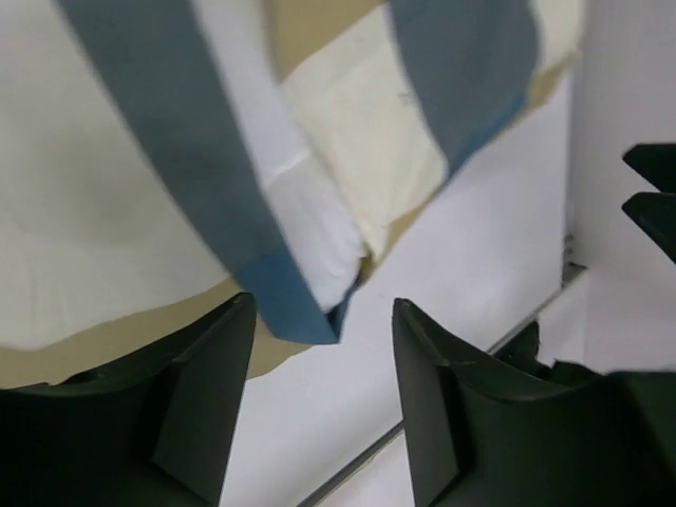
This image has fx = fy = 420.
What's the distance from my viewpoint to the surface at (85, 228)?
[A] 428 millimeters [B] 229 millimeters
[B] 229 millimeters
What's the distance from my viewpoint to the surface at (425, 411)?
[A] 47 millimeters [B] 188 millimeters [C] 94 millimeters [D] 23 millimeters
[C] 94 millimeters
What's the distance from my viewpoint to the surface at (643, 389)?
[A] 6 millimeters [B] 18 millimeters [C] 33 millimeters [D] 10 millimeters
[C] 33 millimeters
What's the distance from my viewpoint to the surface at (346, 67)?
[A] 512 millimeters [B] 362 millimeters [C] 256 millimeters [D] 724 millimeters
[C] 256 millimeters
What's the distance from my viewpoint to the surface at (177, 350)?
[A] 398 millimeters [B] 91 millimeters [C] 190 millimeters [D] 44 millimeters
[B] 91 millimeters
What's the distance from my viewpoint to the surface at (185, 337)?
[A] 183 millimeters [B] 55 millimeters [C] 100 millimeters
[C] 100 millimeters
